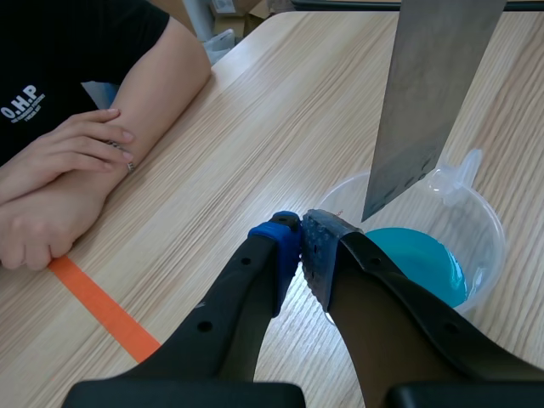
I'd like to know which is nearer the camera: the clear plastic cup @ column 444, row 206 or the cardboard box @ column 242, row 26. Comparing the clear plastic cup @ column 444, row 206 and the cardboard box @ column 242, row 26, the smaller distance from the camera belongs to the clear plastic cup.
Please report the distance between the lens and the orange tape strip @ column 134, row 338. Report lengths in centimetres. Along the camera's viewing axis, the orange tape strip @ column 134, row 338 is 26.7 centimeters out.
